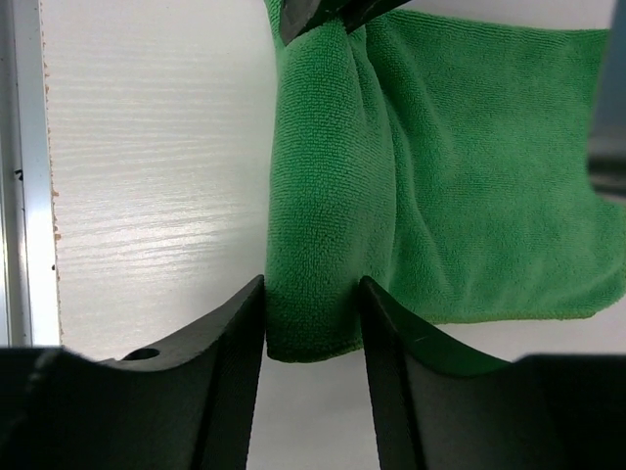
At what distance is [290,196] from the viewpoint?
13.2 centimetres

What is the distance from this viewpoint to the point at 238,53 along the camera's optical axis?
0.18m

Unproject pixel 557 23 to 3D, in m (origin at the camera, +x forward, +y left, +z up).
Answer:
(0.224, -0.142, 0.127)

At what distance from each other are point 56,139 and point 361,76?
13.4 centimetres

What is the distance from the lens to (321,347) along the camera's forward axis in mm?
128

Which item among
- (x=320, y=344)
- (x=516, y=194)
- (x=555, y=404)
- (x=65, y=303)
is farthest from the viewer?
(x=516, y=194)

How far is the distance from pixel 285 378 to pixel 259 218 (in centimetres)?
7.6

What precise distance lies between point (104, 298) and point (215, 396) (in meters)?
0.12

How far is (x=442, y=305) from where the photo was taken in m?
0.18

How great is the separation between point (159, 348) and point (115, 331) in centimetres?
10.5

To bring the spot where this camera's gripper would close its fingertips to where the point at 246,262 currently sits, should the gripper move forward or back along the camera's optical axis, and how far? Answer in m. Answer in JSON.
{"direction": "forward", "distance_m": 0.029}

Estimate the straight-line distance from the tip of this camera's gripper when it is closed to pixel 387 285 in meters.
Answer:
0.04

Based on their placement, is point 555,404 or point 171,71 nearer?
point 555,404

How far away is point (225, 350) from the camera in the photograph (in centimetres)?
8.3

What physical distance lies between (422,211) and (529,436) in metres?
0.16

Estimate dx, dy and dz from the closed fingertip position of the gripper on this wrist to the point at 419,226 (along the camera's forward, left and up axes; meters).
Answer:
(0.031, -0.049, 0.022)

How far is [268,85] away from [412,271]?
0.370 feet

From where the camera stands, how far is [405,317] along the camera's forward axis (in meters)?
0.10

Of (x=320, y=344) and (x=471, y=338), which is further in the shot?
(x=471, y=338)

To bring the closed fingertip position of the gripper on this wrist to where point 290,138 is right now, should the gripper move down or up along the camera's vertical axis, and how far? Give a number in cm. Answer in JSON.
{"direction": "up", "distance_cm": 5.2}

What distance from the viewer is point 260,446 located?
17.5cm

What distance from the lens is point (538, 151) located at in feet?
0.68

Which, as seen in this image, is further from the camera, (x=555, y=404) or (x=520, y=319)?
(x=520, y=319)

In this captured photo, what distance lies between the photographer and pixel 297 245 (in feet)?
0.42

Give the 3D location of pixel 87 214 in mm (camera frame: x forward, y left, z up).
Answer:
(166, 101, 10)

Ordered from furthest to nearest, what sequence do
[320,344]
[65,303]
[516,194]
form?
[516,194] → [65,303] → [320,344]

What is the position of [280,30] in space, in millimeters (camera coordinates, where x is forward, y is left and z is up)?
(160, 16, 87)
